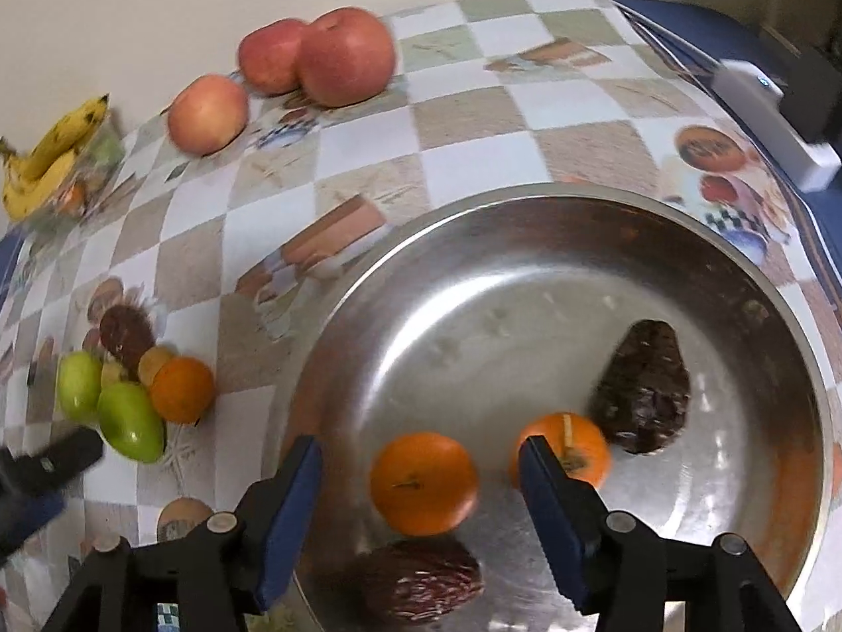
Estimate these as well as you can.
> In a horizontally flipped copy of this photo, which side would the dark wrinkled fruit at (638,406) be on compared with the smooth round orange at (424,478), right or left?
Left.
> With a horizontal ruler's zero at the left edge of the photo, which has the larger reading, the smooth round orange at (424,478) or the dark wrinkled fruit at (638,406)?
The dark wrinkled fruit.
